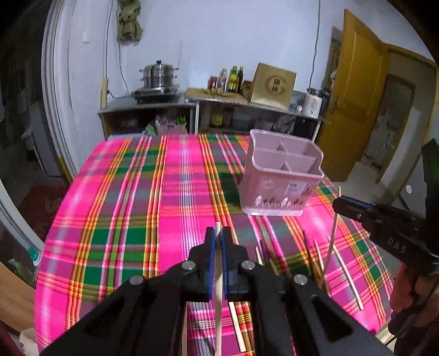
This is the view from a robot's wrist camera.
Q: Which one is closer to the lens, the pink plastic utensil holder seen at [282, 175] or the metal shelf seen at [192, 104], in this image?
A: the pink plastic utensil holder
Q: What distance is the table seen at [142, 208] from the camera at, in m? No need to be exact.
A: 0.31 meters
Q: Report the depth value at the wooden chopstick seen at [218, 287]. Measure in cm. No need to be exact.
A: 10 centimeters
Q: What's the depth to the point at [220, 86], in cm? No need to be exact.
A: 130 centimeters
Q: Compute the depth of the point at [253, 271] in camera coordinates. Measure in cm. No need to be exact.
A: 7 centimeters
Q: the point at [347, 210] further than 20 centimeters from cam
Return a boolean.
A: false
